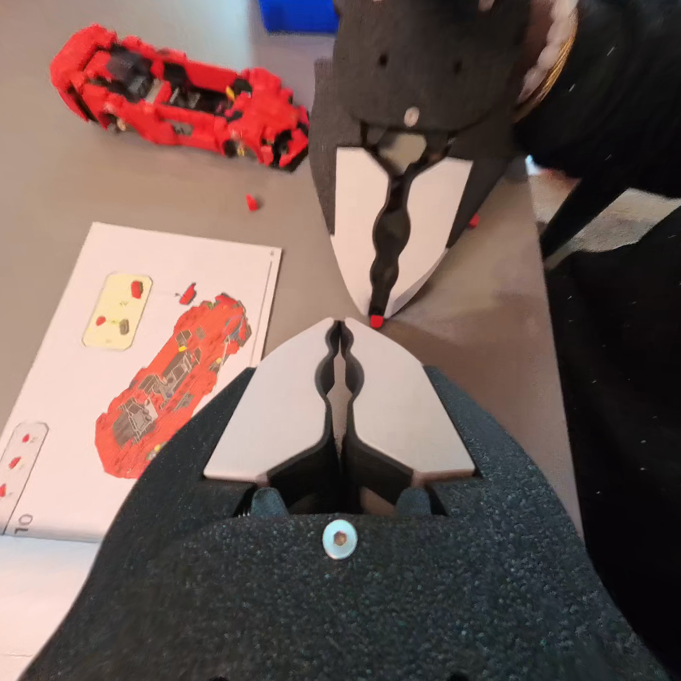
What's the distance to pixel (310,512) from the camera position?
0.153 meters.
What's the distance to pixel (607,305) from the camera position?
0.223 meters.
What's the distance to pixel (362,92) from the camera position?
0.121 meters.
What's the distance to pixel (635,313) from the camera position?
0.206 meters.
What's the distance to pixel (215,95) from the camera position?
0.231 meters.
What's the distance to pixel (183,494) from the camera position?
0.061 meters.
